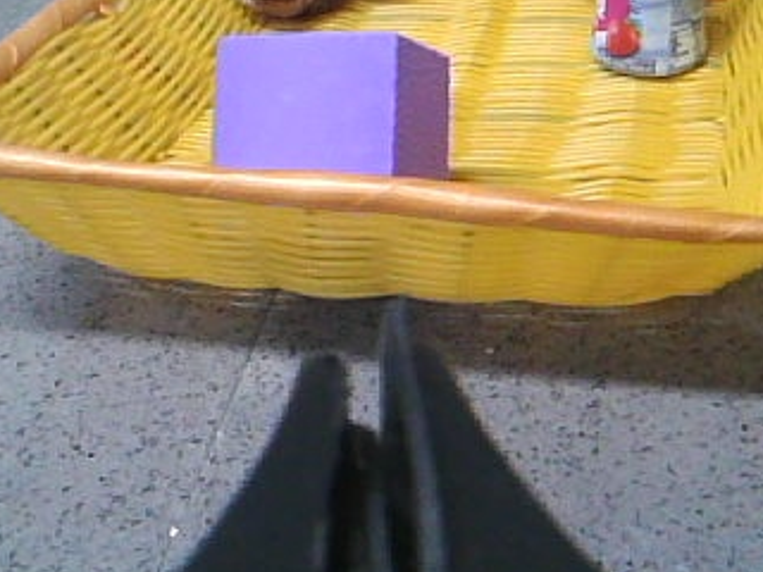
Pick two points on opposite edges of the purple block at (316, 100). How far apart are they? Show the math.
True size ≈ 7.8 cm
Endpoints: (216, 97), (450, 106)
Apparent size = √((450 - 216)² + (106 - 97)²) = 234 px
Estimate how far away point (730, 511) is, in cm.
30.9
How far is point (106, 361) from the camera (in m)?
0.379
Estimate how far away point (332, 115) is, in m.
0.346
